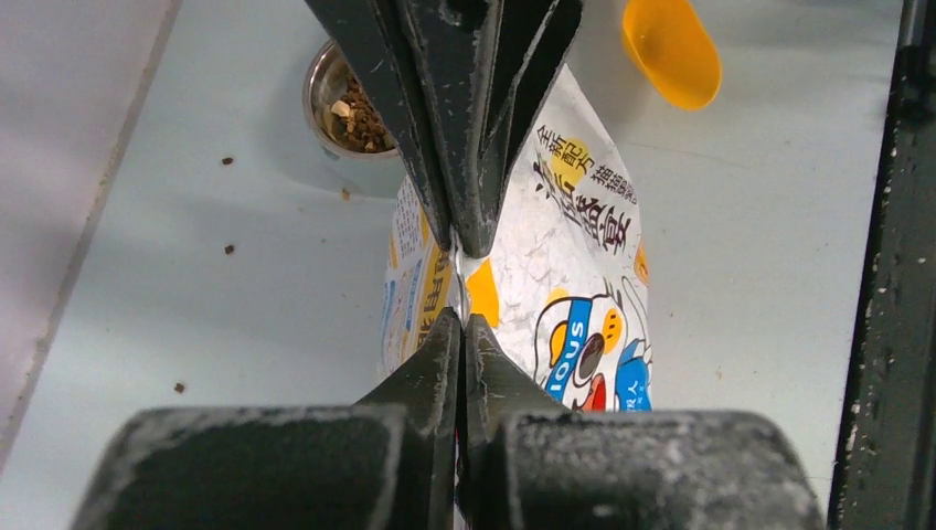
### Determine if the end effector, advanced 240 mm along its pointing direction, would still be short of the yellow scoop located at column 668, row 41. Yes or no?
yes

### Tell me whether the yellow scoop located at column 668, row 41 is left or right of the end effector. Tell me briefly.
Should be right.

